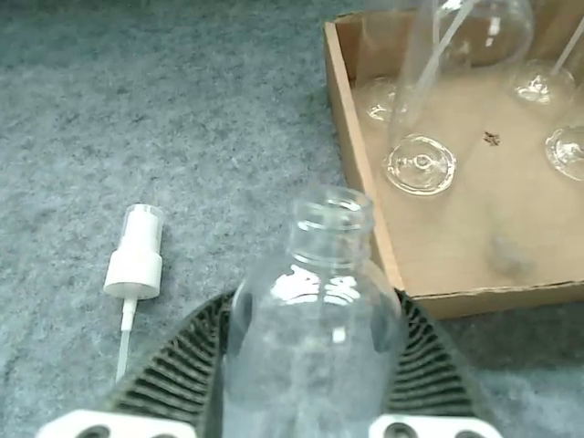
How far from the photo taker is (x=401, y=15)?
0.621 feet

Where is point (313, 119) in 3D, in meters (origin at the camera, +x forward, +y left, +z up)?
(0.239, -0.006, 0.058)

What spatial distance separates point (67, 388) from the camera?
6.87 inches

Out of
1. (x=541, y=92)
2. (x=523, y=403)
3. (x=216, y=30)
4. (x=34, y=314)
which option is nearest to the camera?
(x=523, y=403)

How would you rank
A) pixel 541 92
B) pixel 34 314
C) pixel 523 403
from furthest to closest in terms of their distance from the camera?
pixel 541 92 > pixel 34 314 > pixel 523 403

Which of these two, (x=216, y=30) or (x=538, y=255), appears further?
(x=216, y=30)

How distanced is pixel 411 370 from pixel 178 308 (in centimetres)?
12.5

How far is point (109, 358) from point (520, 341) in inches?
6.96

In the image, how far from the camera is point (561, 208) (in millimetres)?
204

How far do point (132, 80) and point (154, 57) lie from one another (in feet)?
0.077

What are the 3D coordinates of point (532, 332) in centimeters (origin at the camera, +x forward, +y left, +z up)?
(17.8, -9.9, -4.9)

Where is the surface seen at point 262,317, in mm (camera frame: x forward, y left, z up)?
(106, 10, -25)

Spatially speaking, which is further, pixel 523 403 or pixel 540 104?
pixel 540 104

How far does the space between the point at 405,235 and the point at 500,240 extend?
4.4cm

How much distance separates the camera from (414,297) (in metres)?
0.146

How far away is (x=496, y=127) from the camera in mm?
230

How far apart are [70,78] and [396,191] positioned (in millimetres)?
217

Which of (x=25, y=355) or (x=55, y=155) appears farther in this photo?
(x=55, y=155)

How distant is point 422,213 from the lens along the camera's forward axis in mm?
205

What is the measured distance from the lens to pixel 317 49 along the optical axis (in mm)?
266

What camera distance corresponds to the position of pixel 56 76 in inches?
10.43

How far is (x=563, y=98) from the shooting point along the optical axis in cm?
23.3

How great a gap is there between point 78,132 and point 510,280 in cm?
24.4
